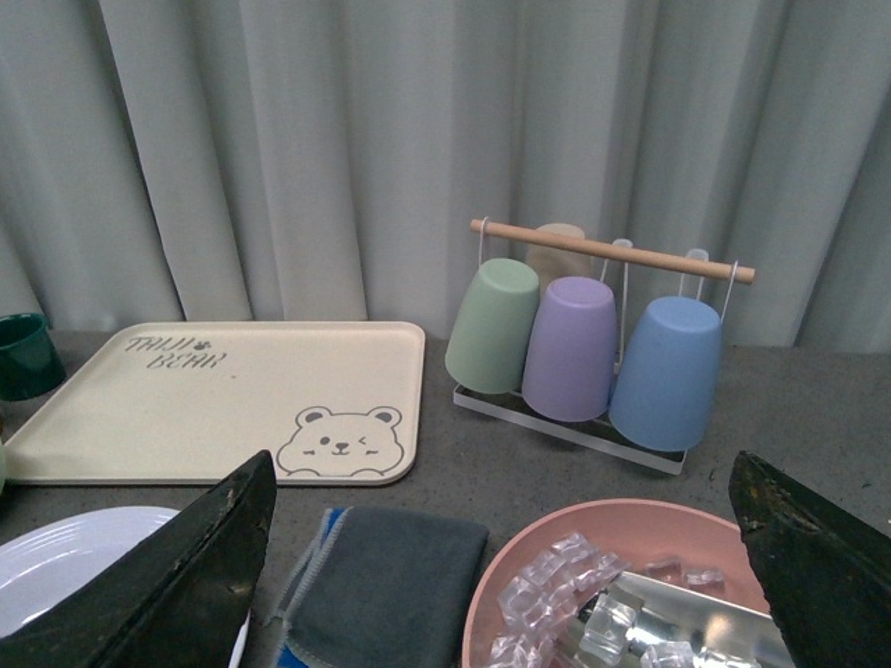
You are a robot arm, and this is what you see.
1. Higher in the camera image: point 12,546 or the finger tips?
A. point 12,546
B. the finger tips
B
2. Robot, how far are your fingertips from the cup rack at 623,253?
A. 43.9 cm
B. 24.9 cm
A
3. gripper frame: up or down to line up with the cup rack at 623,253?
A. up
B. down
B
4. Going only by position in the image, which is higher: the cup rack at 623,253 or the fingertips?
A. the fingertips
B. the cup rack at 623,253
B
